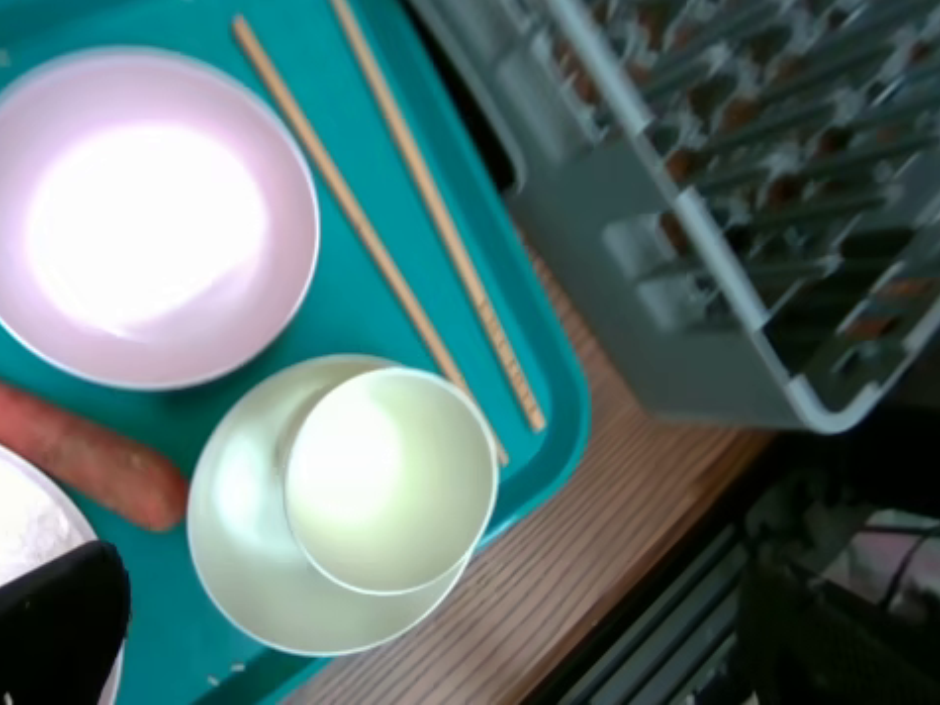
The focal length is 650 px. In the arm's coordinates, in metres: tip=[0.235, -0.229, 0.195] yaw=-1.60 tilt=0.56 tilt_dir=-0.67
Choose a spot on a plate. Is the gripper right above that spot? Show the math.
Plate: at (303, 614)
Going straight down, the gripper lands at: (295, 440)
Offset right in the picture ≈ 0.007 m
Offset up in the picture ≈ -0.071 m
Picture right, in the arm's axes = (cos(yaw), sin(yaw)) = (cos(-1.60), sin(-1.60)) = (-0.029, -1.000)
Picture up, in the arm's axes = (-sin(yaw), cos(yaw)) = (1.000, -0.029)
Move = offset right × picture right + offset up × picture up = 0.007 × (-0.029, -1.000) + (-0.071) × (1.000, -0.029) = (-0.071, -0.005) m
Target = tip + move = (0.235, -0.229) + (-0.071, -0.005) = (0.164, -0.234) m
Length of the move = √((-0.071)² + (-0.005)²) = 0.071 m
Lined up (within 0.02 m)? 0.071 ≥ 0.02, so no
